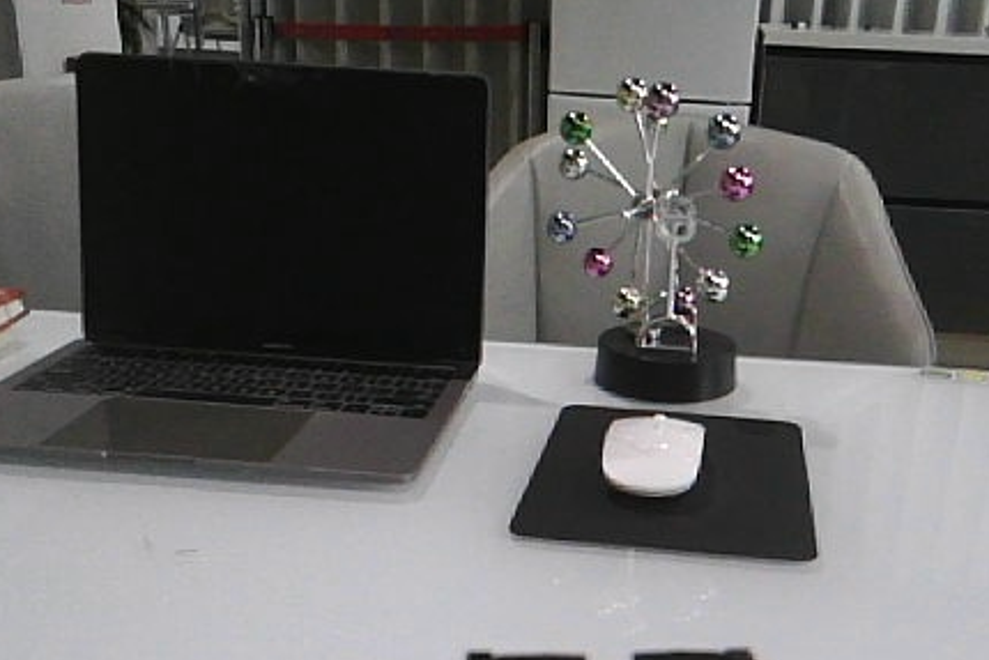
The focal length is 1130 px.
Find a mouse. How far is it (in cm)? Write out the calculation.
Pixel: (652, 451)
Endpoints: (603, 455), (700, 455)
Size in the image = 700 - 603 = 97 px
Physical size ≈ 5.6 cm
Depth = focal length * physical size / size in the image = 1130 * 5.6 / 97 = 65.2 cm
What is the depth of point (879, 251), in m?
0.99
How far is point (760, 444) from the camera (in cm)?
74.2
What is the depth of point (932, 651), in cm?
52.0
